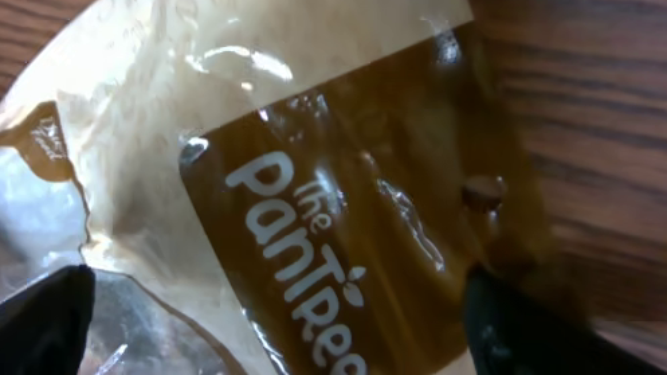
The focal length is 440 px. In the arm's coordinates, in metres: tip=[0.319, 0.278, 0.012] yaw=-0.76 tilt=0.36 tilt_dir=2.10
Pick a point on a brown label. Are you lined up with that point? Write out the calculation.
Brown label: pixel (325, 180)
Where the gripper would land: (279, 291)
Gap right in the image ≈ 0.008 m
Gap up in the image ≈ 0.026 m
Image right, in the arm's axes = (cos(yaw), sin(yaw)) = (cos(-0.76), sin(-0.76)) = (0.725, -0.689)
Image up, in the arm's axes = (-sin(yaw), cos(yaw)) = (0.689, 0.725)
Move = gap right * image right + gap up * image up = 0.008 * (0.725, -0.689) + 0.026 * (0.689, 0.725) = (0.024, 0.013) m
Target = tip + move = (0.319, 0.278) + (0.024, 0.013) = (0.343, 0.291) m
Distance to move = sqrt(0.024^2 + 0.013^2) = 0.027 m
Lined up (within 0.02 m)? 0.027 >= 0.02, so no
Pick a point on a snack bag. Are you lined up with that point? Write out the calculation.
Snack bag: pixel (250, 133)
Where the gripper would land: (279, 291)
Gap right in the image ≈ -0.008 m
Gap up in the image ≈ 0.034 m
Image right, in the arm's axes = (cos(yaw), sin(yaw)) = (cos(-0.76), sin(-0.76)) = (0.725, -0.689)
Image up, in the arm's axes = (-sin(yaw), cos(yaw)) = (0.689, 0.725)
Move = gap right * image right + gap up * image up = -0.008 * (0.725, -0.689) + 0.034 * (0.689, 0.725) = (0.018, 0.030) m
Target = tip + move = (0.319, 0.278) + (0.018, 0.030) = (0.337, 0.308) m
Distance to move = sqrt(0.018^2 + 0.030^2) = 0.035 m
Lined up (within 0.02 m)? 0.035 >= 0.02, so no
